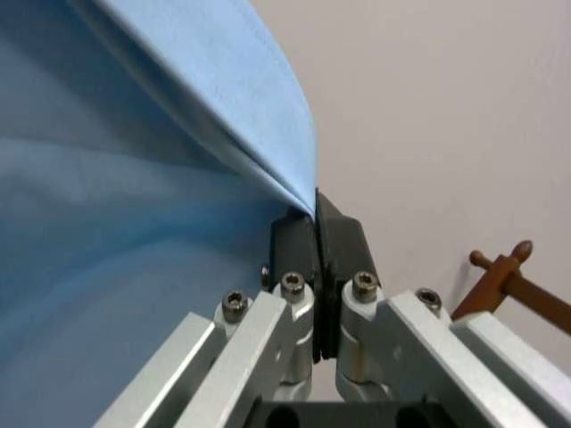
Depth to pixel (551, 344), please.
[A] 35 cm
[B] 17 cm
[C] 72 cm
C
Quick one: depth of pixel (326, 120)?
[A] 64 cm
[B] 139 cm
A
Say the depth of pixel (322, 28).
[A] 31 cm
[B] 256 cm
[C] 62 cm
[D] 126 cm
C
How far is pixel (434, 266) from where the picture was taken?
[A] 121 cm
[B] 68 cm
B
